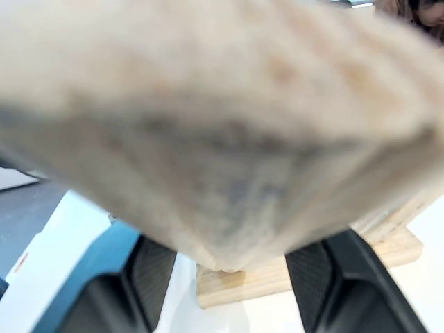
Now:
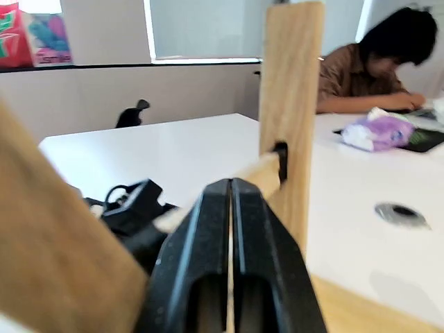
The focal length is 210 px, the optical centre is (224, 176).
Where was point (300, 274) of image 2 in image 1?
on the gripper
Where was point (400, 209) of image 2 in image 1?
hidden
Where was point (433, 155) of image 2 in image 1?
out of view
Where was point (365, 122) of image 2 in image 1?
hidden
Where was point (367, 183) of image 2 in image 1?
hidden
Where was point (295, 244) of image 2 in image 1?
on the gripper
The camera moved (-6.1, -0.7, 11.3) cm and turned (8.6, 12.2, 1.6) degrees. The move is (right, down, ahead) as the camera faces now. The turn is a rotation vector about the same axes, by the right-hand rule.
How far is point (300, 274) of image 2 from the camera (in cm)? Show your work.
Same point in image 1: it moves with the camera, so can't triangulate
Depth ≈ 5.7 cm
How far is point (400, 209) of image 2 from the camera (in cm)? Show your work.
Same point in image 1: hidden, so can't triangulate
Depth ≈ 28.8 cm
